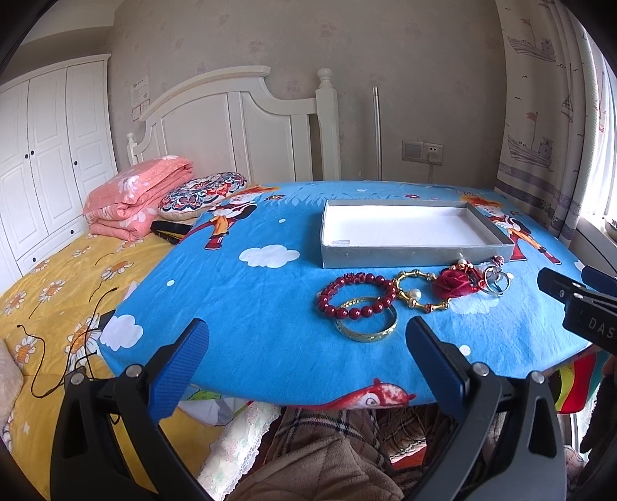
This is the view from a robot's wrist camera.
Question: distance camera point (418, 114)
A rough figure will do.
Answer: ~0.75 m

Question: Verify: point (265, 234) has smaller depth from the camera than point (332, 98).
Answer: yep

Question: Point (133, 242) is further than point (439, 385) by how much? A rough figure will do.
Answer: ~0.79 m

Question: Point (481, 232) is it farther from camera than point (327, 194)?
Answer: nope

